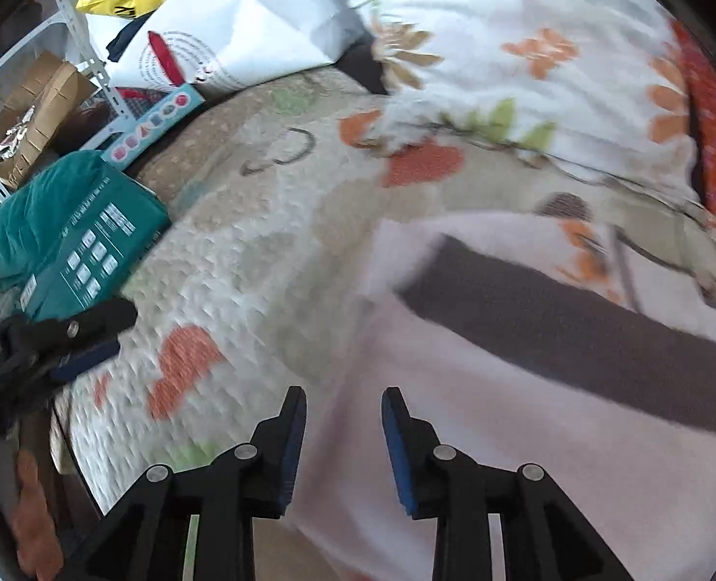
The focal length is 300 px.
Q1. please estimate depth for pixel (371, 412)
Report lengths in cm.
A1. Maybe 15.7 cm.

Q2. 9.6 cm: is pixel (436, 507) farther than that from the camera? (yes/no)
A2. no

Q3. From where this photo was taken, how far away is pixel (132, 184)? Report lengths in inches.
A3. Close to 12.4 in.

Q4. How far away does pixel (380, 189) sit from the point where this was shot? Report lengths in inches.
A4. Somewhere near 11.0 in.

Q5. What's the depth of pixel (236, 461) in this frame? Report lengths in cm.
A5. Looks like 6.7 cm.

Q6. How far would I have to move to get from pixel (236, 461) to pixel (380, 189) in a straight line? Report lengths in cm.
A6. My estimate is 26.3 cm.

